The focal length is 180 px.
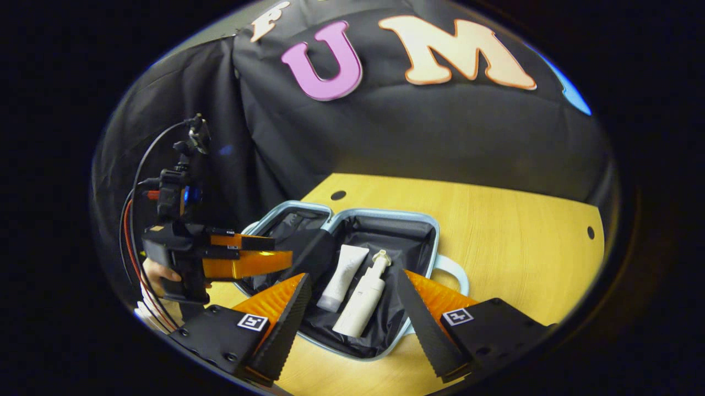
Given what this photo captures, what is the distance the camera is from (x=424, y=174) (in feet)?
1.954

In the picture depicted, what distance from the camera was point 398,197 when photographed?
1.960 feet

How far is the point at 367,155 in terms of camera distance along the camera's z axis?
2.052ft

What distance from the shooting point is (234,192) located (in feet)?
3.466

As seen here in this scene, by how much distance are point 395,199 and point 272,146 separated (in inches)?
28.08

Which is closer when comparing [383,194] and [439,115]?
[439,115]

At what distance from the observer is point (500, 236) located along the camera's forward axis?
1.044 feet

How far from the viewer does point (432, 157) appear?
0.538 m

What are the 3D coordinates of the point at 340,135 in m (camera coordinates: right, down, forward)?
(-0.045, -0.276, 0.593)

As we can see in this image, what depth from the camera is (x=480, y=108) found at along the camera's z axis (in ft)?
1.115

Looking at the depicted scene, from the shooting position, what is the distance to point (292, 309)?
0.295 feet

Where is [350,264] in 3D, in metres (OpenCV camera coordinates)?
(-0.007, 0.159, 0.373)

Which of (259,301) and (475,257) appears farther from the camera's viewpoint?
(475,257)

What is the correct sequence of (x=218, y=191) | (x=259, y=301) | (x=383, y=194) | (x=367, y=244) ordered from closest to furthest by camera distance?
(x=259, y=301) < (x=367, y=244) < (x=383, y=194) < (x=218, y=191)

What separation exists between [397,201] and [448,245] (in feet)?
0.857

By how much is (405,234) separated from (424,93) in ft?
1.519

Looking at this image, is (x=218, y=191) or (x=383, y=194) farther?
(x=218, y=191)

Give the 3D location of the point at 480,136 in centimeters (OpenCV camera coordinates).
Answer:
(38.6, -22.9, 39.7)

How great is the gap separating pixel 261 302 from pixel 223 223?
1485 mm

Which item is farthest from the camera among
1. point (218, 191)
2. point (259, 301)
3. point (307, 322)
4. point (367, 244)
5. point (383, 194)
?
point (218, 191)

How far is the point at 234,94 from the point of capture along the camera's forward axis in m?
0.578

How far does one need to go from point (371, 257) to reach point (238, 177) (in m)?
0.995

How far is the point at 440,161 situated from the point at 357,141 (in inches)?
11.98
